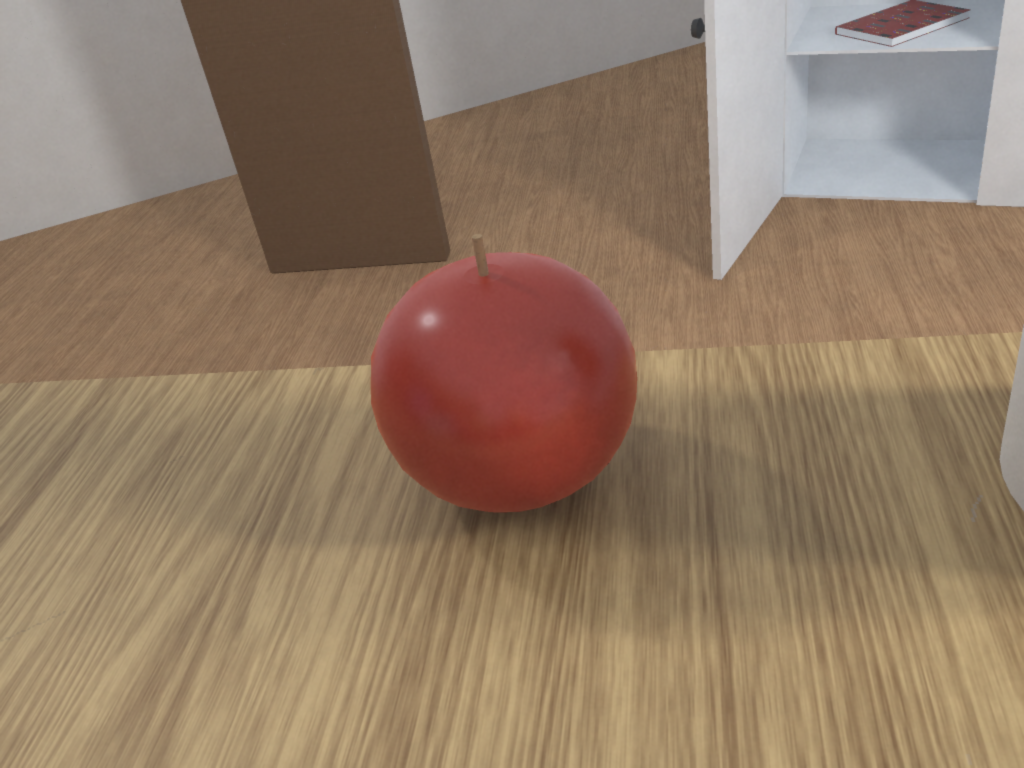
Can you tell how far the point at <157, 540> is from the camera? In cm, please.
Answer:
26.7 cm
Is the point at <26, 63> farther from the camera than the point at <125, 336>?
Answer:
yes
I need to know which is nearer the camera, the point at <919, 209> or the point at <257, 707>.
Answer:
the point at <257, 707>
